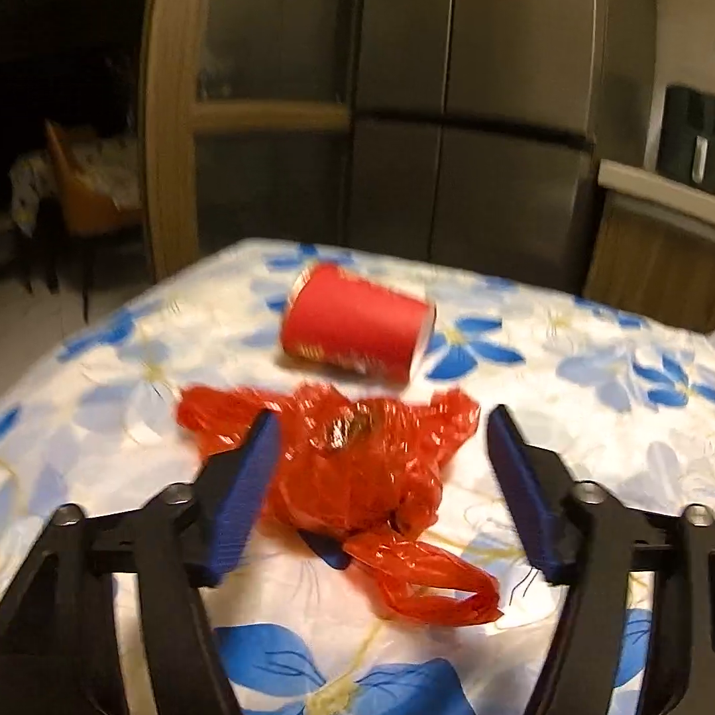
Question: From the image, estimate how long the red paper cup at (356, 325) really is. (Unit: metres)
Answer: 0.089 metres.

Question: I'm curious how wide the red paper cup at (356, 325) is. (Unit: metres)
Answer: 0.060 metres.

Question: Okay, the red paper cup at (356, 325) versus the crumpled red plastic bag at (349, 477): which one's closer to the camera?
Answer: The crumpled red plastic bag.

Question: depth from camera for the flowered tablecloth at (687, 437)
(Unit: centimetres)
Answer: 22.0 centimetres.

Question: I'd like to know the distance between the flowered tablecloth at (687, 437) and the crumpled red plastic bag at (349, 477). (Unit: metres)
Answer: 0.249 metres.

